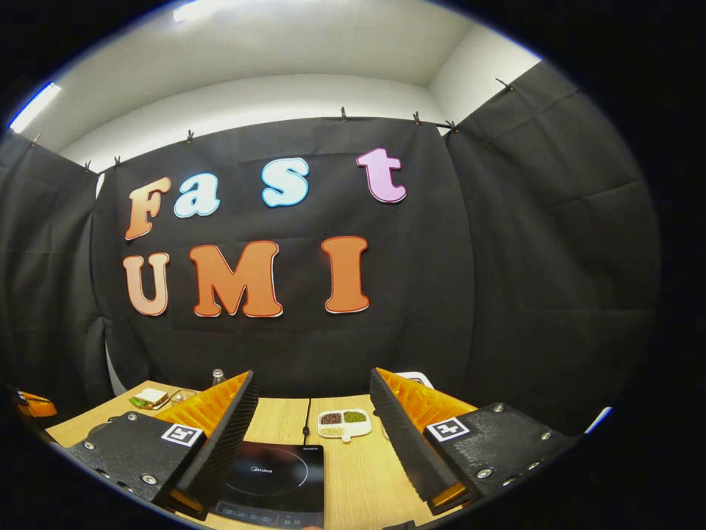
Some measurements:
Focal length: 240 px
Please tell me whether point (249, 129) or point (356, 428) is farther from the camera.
point (249, 129)
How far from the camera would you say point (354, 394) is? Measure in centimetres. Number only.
78.9
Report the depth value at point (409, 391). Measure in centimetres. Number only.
11.4
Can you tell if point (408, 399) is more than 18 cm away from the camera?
No
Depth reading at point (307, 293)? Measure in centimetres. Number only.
79.7
